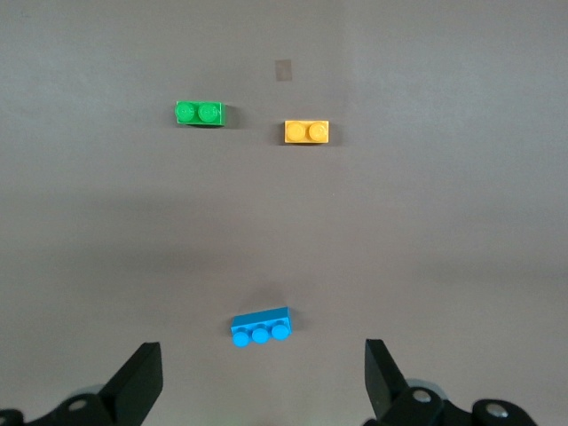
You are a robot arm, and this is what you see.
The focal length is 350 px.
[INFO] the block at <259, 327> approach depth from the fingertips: 37.2 centimetres
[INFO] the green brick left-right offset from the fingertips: left 12.1 centimetres
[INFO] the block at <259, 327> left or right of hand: left
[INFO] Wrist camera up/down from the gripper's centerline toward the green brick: up
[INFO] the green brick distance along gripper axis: 32.5 centimetres
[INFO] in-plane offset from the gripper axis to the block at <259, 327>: left 3.4 centimetres / down 14.8 centimetres
